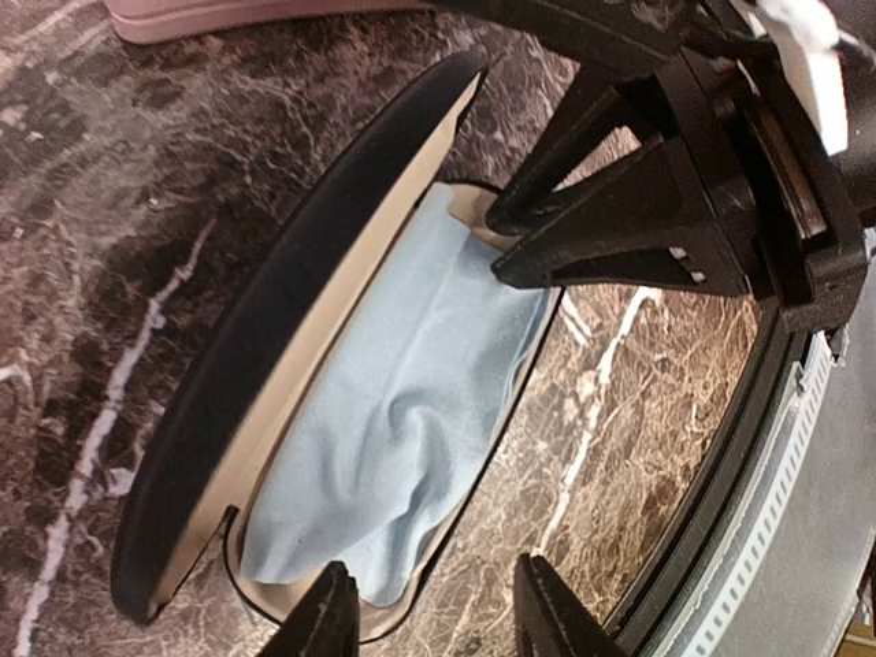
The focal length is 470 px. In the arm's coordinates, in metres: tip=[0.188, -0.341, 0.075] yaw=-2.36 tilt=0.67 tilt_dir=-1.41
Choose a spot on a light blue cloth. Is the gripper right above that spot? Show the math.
Light blue cloth: pixel (388, 444)
Spot straight below the gripper: (371, 522)
Error right in the picture ≈ 0.007 m
Error up in the picture ≈ 0.024 m
Picture right, in the arm's axes = (cos(yaw), sin(yaw)) = (cos(-2.36), sin(-2.36)) = (-0.710, -0.704)
Picture up, in the arm's axes = (-sin(yaw), cos(yaw)) = (0.704, -0.710)
Move = error right × picture right + error up × picture up = 0.007 × (-0.710, -0.704) + 0.024 × (0.704, -0.710) = (0.012, -0.022) m
Goal = tip + move = (0.188, -0.341) + (0.012, -0.022) = (0.200, -0.363) m
Distance to move = √(0.012² + (-0.022)²) = 0.025 m
Lined up (within 0.02 m)? 0.025 ≥ 0.02, so no
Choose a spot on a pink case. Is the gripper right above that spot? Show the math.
Pink case: pixel (141, 21)
Spot straight below the gripper: (371, 522)
Error right in the picture ≈ -0.086 m
Error up in the picture ≈ 0.164 m
Picture right, in the arm's axes = (cos(yaw), sin(yaw)) = (cos(-2.36), sin(-2.36)) = (-0.710, -0.704)
Picture up, in the arm's axes = (-sin(yaw), cos(yaw)) = (0.704, -0.710)
Move = error right × picture right + error up × picture up = -0.086 × (-0.710, -0.704) + 0.164 × (0.704, -0.710) = (0.177, -0.056) m
Goal = tip + move = (0.188, -0.341) + (0.177, -0.056) = (0.365, -0.397) m
Distance to move = √(0.177² + (-0.056)²) = 0.186 m
Lined up (within 0.02 m)? 0.186 ≥ 0.02, so no
